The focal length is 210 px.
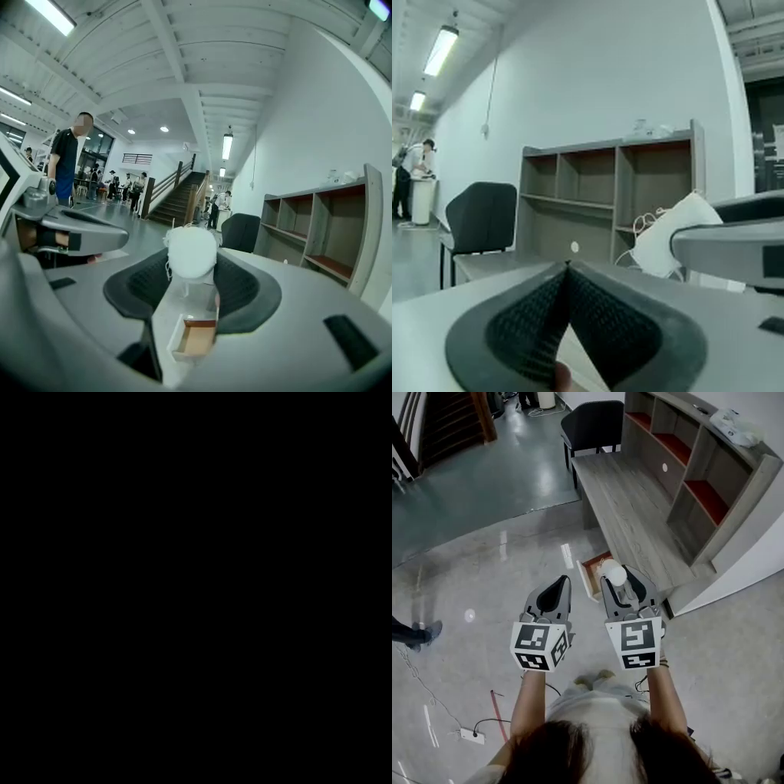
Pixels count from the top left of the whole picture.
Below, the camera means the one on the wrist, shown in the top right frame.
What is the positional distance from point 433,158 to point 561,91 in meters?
3.571

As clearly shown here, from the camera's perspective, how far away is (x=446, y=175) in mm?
2821

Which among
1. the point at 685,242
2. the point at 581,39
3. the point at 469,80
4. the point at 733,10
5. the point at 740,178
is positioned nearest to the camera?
the point at 685,242

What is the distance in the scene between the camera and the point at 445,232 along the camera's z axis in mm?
2796

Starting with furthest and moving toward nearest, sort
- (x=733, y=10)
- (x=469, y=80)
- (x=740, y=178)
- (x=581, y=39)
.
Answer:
(x=469, y=80)
(x=733, y=10)
(x=581, y=39)
(x=740, y=178)

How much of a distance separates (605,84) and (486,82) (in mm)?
1696

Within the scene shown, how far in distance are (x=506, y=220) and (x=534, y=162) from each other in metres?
0.392

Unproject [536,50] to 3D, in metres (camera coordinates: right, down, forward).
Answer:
(-0.366, -1.063, 1.309)

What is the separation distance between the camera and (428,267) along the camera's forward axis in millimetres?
1610

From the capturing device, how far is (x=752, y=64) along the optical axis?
6.988 feet

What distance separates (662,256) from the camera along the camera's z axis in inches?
5.78

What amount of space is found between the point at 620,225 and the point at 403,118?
5019 mm

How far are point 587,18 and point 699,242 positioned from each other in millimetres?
1339

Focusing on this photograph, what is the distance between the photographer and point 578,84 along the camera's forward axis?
3.340ft

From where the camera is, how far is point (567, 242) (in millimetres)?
1060

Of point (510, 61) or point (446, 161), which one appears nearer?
point (510, 61)

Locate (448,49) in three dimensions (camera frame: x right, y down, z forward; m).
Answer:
(-1.492, -1.541, 1.657)

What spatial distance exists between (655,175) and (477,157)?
180.6cm

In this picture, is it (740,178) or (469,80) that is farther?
(469,80)

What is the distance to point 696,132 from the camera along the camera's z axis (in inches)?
22.31

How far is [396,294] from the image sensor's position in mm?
1077

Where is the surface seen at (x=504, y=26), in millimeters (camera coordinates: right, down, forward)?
(-871, -1810, 1741)
